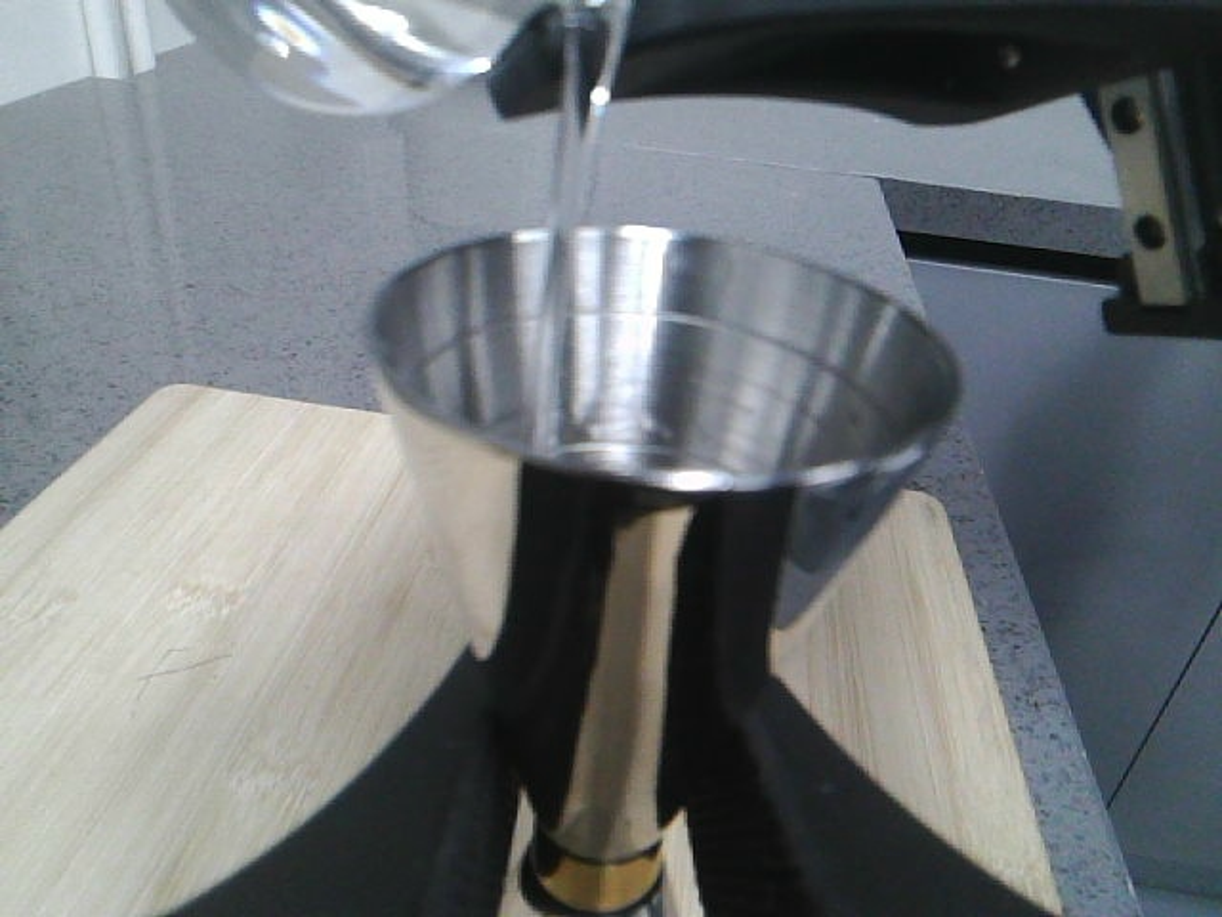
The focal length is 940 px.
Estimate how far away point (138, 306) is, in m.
0.431
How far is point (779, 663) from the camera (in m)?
0.245
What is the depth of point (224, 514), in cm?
28.3
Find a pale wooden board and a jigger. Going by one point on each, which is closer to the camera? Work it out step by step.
Pale wooden board: pixel (231, 619), depth: about 24.8 cm
Jigger: pixel (646, 545), depth: about 6.4 cm
Comparison: 6.4 < 24.8
Closer to the camera: jigger
